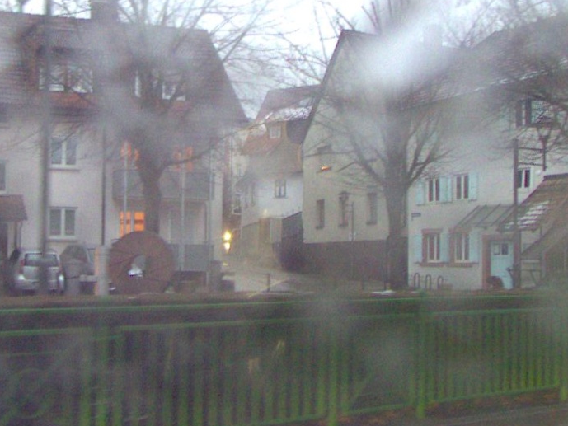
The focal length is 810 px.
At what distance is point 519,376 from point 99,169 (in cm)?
2560

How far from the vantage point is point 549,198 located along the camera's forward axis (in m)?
28.2

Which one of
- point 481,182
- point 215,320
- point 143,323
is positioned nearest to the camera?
point 143,323

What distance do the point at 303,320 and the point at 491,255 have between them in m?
26.7

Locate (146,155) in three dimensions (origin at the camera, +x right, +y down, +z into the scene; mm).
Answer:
(-2974, -1203, 17298)

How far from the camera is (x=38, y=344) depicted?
4.73 meters

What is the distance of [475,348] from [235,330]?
2.72m

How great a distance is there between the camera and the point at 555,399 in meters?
8.02

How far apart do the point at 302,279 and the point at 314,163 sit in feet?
129

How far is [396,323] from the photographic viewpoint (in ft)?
22.7

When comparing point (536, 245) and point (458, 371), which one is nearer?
point (458, 371)

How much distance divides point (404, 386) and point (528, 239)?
75.6ft

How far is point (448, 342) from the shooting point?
7.35m

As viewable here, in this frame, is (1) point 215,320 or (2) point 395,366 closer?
(1) point 215,320

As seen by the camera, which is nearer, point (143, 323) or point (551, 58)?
point (143, 323)

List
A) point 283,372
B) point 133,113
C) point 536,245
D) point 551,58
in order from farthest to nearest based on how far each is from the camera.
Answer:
point 536,245
point 133,113
point 551,58
point 283,372

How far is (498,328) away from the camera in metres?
7.80

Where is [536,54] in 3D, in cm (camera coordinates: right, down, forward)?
(329, -203, 1184)

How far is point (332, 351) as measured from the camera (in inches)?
253

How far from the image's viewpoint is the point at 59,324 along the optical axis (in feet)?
15.7

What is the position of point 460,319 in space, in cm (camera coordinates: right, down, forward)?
(150, 90, 753)

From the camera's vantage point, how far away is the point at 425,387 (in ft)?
23.1

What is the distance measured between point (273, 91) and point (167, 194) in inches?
588
